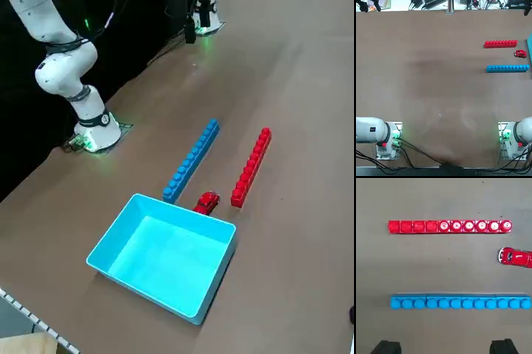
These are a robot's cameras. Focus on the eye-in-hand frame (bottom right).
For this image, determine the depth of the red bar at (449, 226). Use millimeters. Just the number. 528
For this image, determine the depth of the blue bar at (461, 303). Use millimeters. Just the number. 572
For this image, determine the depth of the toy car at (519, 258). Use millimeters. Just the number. 563
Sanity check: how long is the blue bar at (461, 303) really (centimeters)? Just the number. 38
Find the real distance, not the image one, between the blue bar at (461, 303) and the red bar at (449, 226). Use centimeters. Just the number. 20
